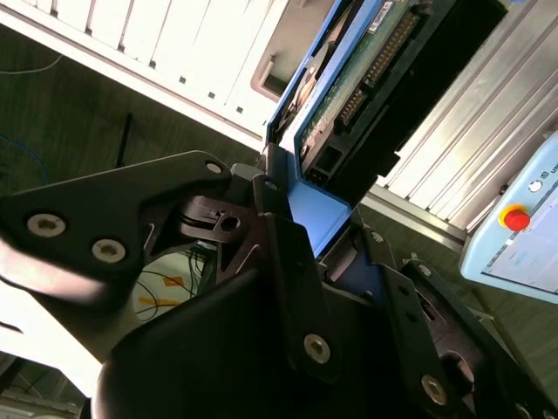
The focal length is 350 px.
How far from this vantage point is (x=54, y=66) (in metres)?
1.206

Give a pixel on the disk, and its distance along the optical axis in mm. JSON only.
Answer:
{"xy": [375, 70], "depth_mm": 111}

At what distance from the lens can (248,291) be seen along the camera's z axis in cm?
7.8

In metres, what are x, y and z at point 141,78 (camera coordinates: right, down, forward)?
(-0.173, -0.163, 0.435)

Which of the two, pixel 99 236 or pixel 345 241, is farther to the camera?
pixel 345 241

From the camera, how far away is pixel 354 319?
0.285 feet

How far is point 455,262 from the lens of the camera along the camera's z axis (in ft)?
5.337

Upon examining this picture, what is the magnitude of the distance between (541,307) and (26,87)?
255.9 centimetres

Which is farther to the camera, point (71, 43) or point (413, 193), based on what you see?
point (413, 193)

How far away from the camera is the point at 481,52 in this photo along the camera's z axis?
0.411 metres

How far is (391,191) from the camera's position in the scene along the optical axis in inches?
20.10

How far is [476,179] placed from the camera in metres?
0.497

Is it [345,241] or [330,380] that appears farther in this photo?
[345,241]

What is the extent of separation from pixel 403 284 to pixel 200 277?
144.9cm

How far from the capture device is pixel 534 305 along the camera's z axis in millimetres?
1787

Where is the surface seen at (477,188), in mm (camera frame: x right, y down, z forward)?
(294, -27, 505)

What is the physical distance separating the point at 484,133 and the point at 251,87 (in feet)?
1.040
